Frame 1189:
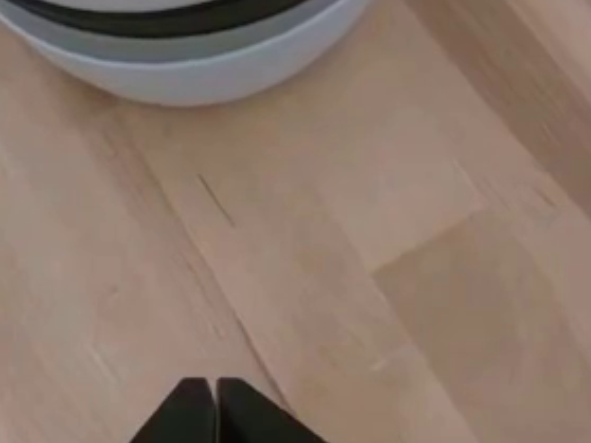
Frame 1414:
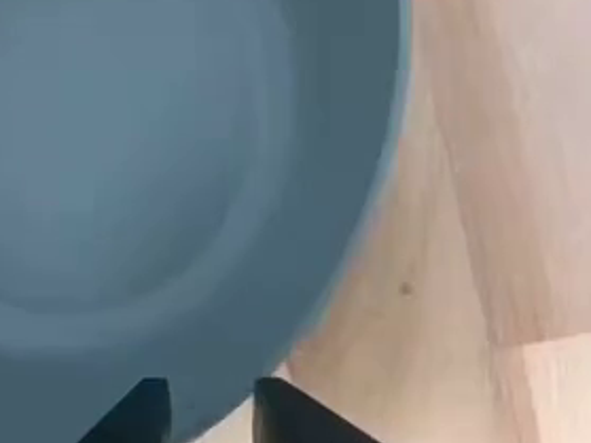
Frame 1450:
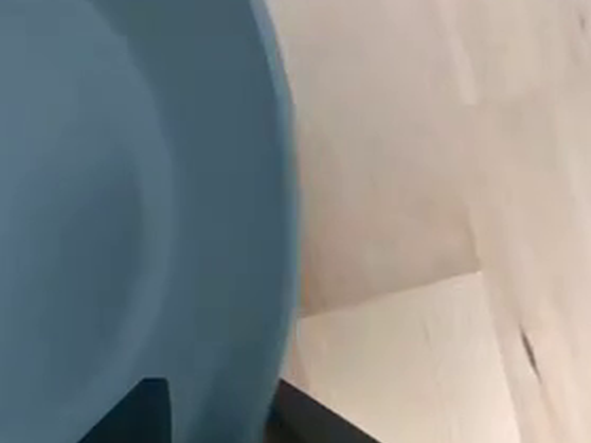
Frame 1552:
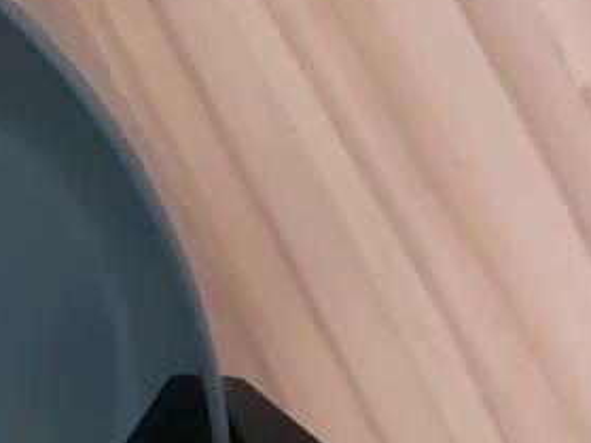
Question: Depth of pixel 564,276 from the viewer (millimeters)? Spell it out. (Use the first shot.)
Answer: Two hundred forty-two millimetres

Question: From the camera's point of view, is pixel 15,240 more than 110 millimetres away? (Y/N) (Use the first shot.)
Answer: Y

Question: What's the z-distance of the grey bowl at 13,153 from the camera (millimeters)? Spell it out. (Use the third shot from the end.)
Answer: One hundred sixty-five millimetres

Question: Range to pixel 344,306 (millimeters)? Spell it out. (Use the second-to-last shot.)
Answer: One hundred forty-six millimetres

